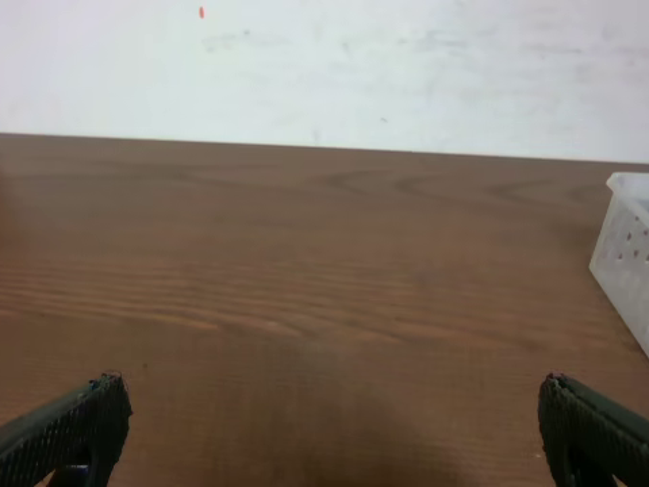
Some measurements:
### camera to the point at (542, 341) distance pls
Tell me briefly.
Roughly 32.7 cm.

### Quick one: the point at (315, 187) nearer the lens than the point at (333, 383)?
No

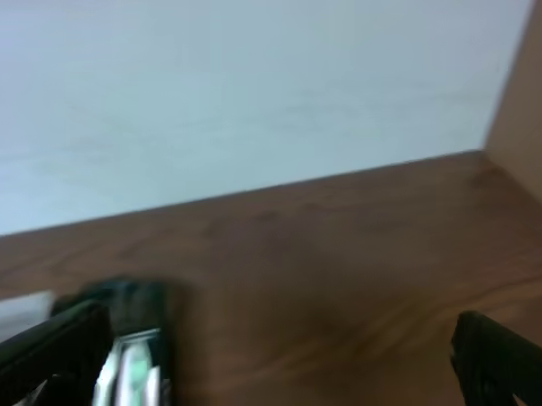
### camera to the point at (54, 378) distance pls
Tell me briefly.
Roughly 7.7 cm.

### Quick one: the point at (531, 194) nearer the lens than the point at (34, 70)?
No

